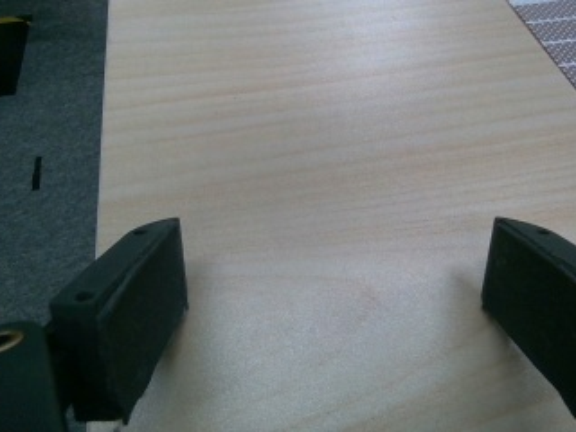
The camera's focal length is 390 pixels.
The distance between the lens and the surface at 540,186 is 12 centimetres.
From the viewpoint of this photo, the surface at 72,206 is 92 centimetres away.
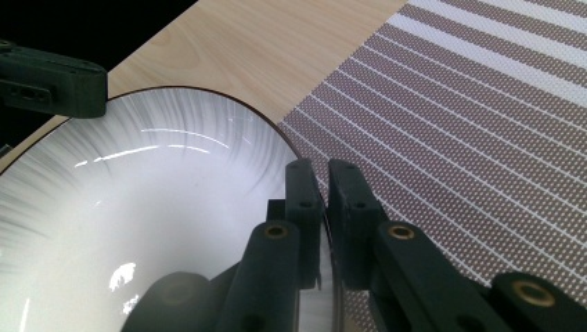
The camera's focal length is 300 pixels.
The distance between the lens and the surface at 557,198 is 13 centimetres.
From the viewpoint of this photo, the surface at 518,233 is 13 centimetres away.
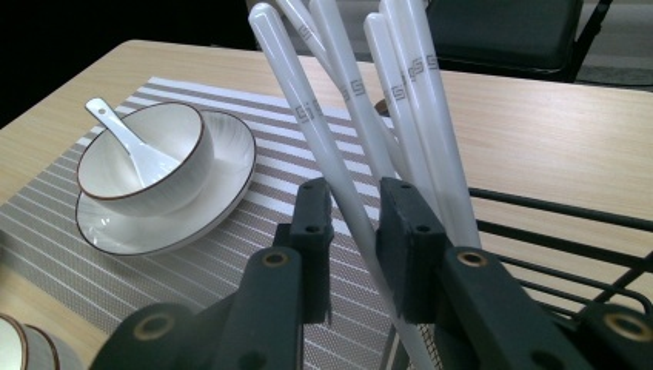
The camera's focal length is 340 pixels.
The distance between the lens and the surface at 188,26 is 157 centimetres.
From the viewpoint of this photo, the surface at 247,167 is 33 centimetres away.
